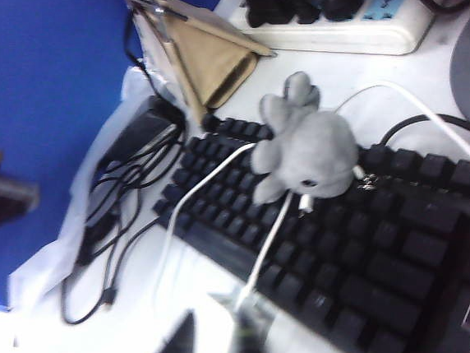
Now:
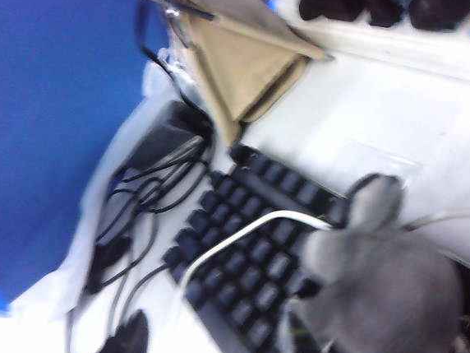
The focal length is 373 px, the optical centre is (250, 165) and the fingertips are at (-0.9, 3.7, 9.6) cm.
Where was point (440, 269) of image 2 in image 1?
[341, 122]
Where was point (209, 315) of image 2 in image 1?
[196, 231]
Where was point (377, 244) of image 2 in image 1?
[304, 112]
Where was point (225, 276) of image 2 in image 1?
[206, 202]
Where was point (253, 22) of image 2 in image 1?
[216, 26]
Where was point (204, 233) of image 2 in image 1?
[187, 180]
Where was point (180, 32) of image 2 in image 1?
[162, 30]
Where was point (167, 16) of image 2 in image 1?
[152, 18]
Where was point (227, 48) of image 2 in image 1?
[197, 45]
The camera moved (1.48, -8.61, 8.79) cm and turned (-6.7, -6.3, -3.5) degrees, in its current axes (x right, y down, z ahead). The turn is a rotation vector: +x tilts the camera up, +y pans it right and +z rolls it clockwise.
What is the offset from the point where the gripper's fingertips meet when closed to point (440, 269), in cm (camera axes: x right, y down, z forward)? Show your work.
Match in image 1: (341, 122)
Lens distortion: small
With the camera's turn undone = (341, 122) rotated by (6.7, 6.3, 3.5) degrees = (392, 82)
Shift in y = 82 − 269 = -187 px
Pixels from centre = 82 − 165 = -83 px
Depth = (focal length × move down − pixels from centre × move ahead) ÷ shift = (373 × (-8.61) − (-83) × 8.79) ÷ (-187) = (-3211.53 − (-729.57)) ÷ (-187) = -2481.96 ÷ (-187) = 13.3 cm
Right of the camera = (x − centre x) × depth ÷ focal length = (440 − 250) × 13.3 ÷ 373 = 6.8 cm
Down from the camera = (y − centre y) × depth ÷ focal length = (269 − 165) × 13.3 ÷ 373 = 3.7 cm
From the fingertips = (right, down, depth) − fingertips = (6.8, 3.7, 13.3) − (-0.9, 3.7, 9.6) = (7.7, 0.0, 3.7) cm
Would closing now pinch that exact spot? no
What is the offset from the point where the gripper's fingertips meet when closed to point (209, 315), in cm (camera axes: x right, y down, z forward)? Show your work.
Match in image 1: (196, 231)
Lens distortion: small
With the camera's turn undone = (196, 231) rotated by (6.7, 6.3, 3.5) degrees = (235, 184)
Shift in y = 184 − 315 = -131 px
Pixels from centre = 184 − 165 = 19 px
Depth = (focal length × move down − pixels from centre × move ahead) ÷ shift = (373 × (-8.61) − 19 × 8.79) ÷ (-131) = (-3211.53 − 167.01) ÷ (-131) = -3378.54 ÷ (-131) = 25.8 cm
Right of the camera = (x − centre x) × depth ÷ focal length = (209 − 250) × 25.8 ÷ 373 = -2.8 cm
Down from the camera = (y − centre y) × depth ÷ focal length = (315 − 165) × 25.8 ÷ 373 = 10.4 cm
From the fingertips = (right, down, depth) − fingertips = (-2.8, 10.4, 25.8) − (-0.9, 3.7, 9.6) = (-1.9, 6.7, 16.2) cm
Would closing now pinch that exact spot? no
